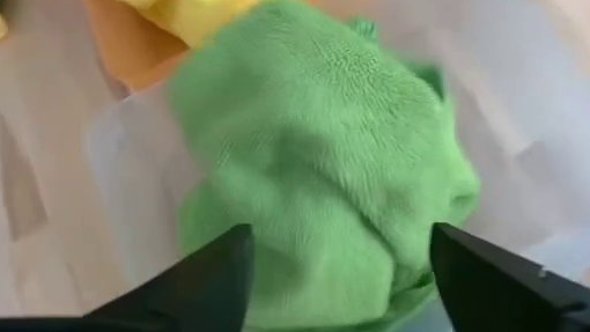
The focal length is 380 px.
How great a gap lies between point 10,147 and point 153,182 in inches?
5.21

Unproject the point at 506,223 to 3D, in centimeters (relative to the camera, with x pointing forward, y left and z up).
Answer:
(23.5, -13.6, -3.7)

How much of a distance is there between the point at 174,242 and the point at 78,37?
200 millimetres

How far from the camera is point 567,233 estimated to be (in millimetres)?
228

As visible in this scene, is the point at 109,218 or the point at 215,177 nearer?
the point at 215,177

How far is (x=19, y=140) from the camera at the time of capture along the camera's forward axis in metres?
0.312

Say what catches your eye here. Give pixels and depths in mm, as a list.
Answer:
- green towel [322,175]: 148 mm

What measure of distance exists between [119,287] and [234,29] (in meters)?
0.196

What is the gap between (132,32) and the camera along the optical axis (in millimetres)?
289

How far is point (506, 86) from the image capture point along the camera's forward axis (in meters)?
0.257

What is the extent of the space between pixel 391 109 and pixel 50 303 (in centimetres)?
27.3

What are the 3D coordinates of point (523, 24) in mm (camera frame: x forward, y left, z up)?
(265, -164, 102)

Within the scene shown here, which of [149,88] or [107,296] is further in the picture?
[107,296]

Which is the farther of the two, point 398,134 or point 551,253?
point 551,253

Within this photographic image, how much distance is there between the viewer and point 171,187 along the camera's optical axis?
276mm

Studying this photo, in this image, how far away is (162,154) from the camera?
11.15 inches

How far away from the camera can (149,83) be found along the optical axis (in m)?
0.228

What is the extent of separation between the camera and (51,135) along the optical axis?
30.7 cm
